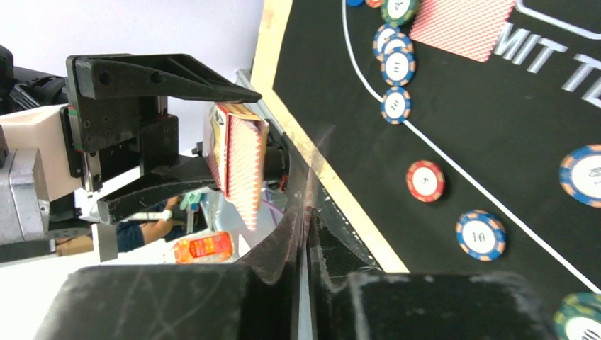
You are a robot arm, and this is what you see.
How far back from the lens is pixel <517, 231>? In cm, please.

approx. 24.1 cm

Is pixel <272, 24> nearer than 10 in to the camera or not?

no

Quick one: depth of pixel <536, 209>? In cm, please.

approx. 22.8 cm

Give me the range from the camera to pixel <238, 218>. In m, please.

approx. 0.823 m

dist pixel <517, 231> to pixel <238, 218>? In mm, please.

approx. 682 mm

